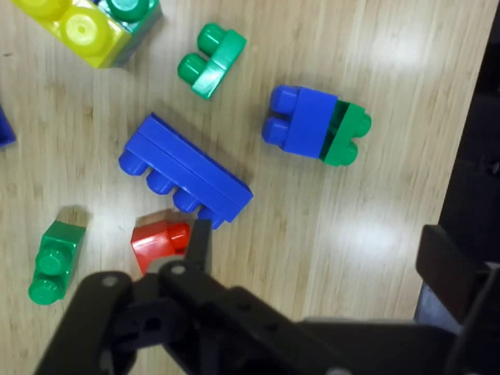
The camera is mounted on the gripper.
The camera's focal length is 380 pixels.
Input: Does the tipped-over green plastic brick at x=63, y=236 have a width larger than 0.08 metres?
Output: No
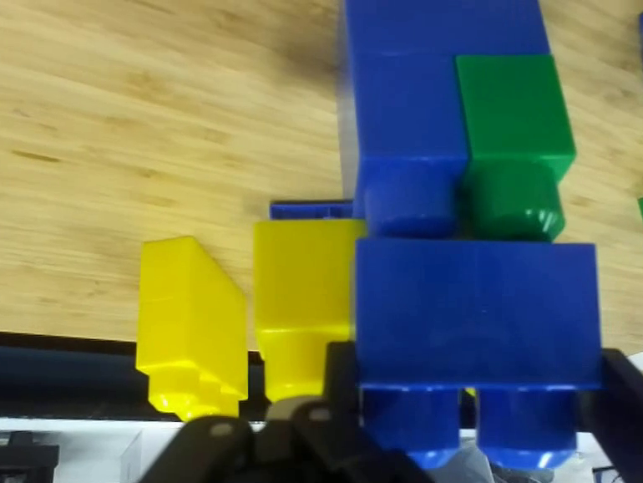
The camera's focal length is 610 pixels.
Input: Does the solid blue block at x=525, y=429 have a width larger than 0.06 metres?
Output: No
